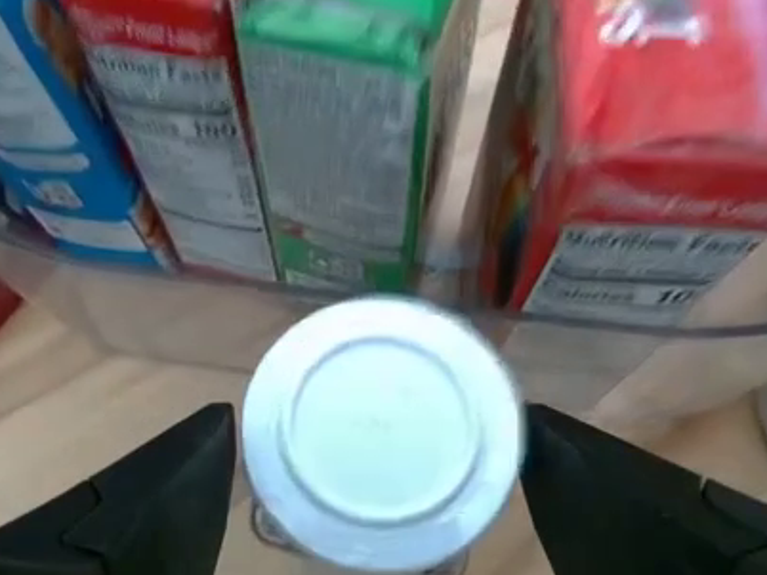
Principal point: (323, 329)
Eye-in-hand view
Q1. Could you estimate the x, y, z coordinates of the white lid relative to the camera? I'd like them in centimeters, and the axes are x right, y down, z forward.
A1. (1.0, 1.7, 9.7)

